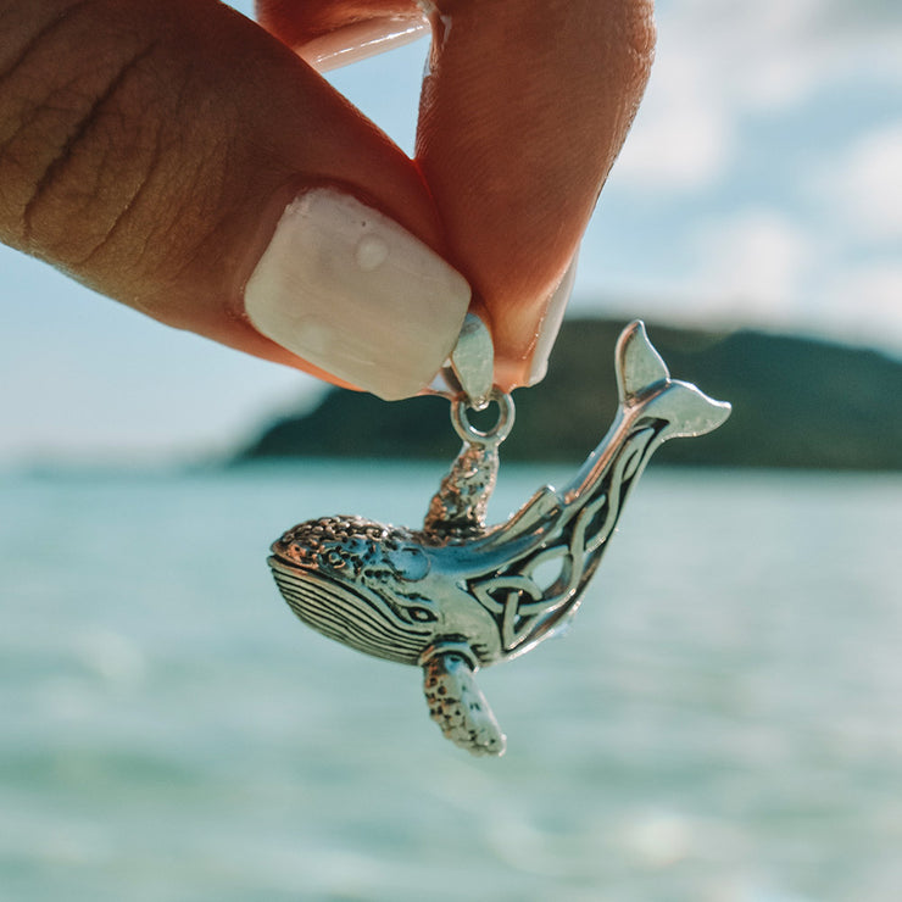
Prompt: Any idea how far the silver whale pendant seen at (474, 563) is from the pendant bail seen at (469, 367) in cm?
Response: It's about 1.6 cm.

